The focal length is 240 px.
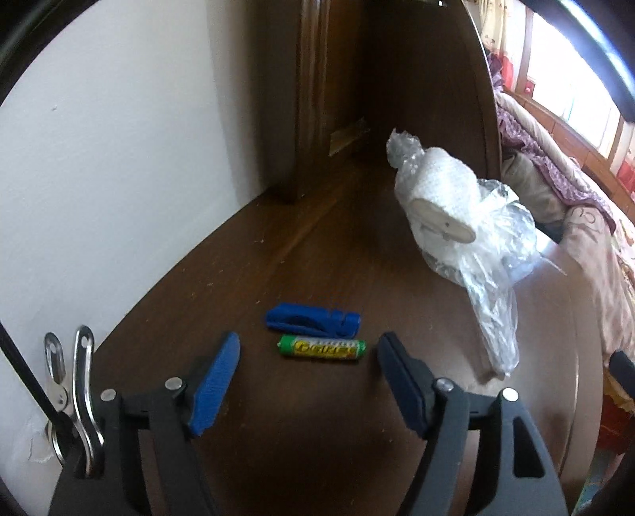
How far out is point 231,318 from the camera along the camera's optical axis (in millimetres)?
138

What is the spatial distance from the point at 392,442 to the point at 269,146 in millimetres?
220

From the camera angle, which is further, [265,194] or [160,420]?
[265,194]

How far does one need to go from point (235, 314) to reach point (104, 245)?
3.63 inches

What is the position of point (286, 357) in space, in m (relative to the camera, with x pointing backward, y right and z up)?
(-0.124, -0.011, -0.046)

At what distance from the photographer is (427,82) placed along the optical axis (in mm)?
190

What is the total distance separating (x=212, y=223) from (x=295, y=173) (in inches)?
3.10

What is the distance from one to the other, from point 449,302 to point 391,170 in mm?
170

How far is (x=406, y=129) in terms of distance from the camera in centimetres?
24.7

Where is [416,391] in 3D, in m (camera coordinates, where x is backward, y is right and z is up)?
(-0.071, 0.038, -0.042)

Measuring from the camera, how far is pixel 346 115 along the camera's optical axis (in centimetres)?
21.9

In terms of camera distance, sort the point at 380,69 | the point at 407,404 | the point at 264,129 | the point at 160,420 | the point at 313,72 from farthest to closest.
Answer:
1. the point at 380,69
2. the point at 264,129
3. the point at 313,72
4. the point at 407,404
5. the point at 160,420

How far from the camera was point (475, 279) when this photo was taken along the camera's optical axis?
13.7cm

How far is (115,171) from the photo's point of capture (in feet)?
0.299

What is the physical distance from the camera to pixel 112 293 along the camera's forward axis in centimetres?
12.0

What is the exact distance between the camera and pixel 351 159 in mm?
260

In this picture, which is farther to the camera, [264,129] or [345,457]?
[264,129]

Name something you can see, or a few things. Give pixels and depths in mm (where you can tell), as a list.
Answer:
- dark wooden tabletop (318, 429): 100 mm
- crumpled clear plastic bag (492, 310)
- white paper roll (445, 199): 133 mm
- white wall (99, 179)
- green-and-yellow battery (322, 347): 119 mm
